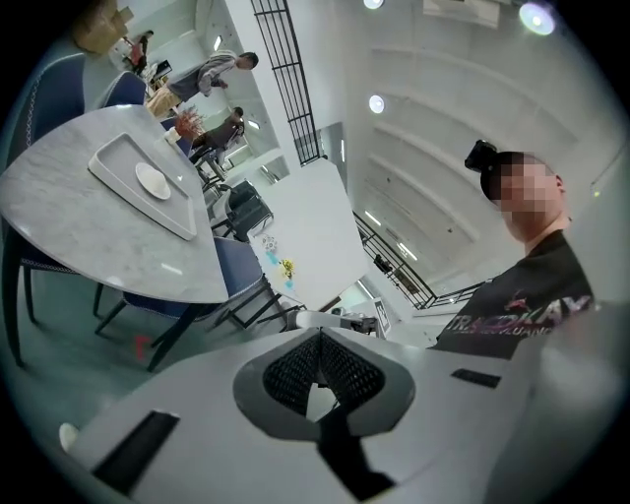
* **greater camera distance (point (192, 155), point (256, 136)):** point (256, 136)
* **point (327, 192) distance to camera:** 3.79 m
* **estimated depth of point (277, 299):** 1.51 m
* **distance from camera to point (377, 291):** 3.57 m
* **direct distance point (256, 136)–point (192, 155):** 2.99 m
